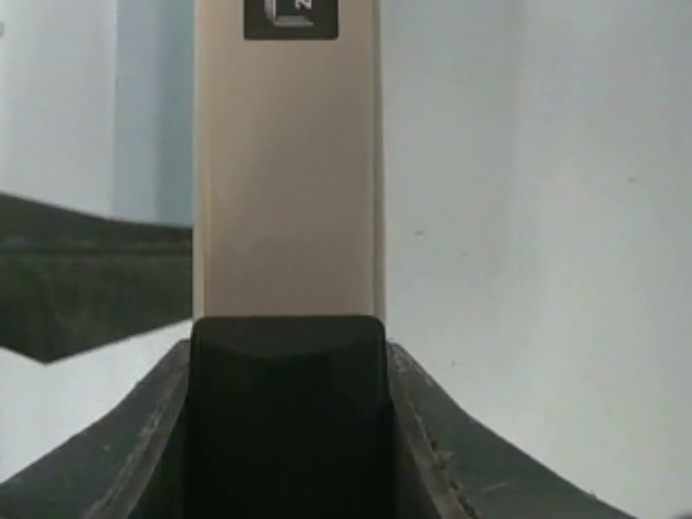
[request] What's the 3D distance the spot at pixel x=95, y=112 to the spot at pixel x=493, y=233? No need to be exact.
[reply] ~204 mm
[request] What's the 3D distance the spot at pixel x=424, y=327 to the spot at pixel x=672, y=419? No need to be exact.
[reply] ~76 mm
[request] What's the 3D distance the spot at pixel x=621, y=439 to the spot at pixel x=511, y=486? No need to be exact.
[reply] ~148 mm
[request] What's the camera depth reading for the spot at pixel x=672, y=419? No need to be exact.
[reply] I'd say 212 mm.
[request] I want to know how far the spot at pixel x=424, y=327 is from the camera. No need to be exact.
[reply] It's roughly 261 mm from the lens.
